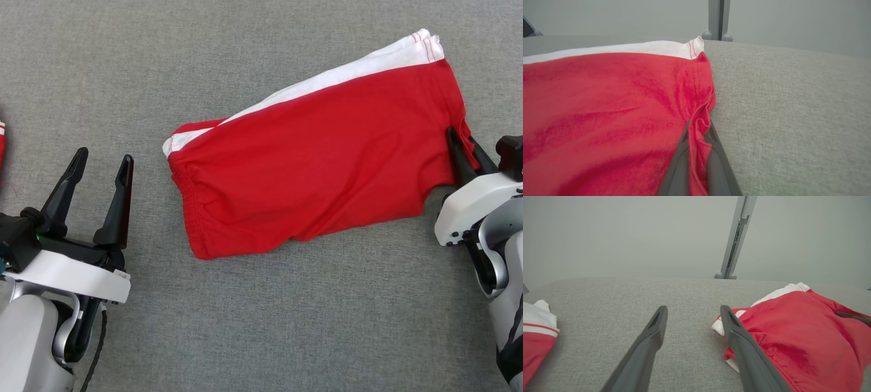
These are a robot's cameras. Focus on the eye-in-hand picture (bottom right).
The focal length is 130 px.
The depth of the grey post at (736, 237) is 60.3 cm.
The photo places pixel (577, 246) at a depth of 52.4 cm.
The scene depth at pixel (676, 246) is 58.4 cm.
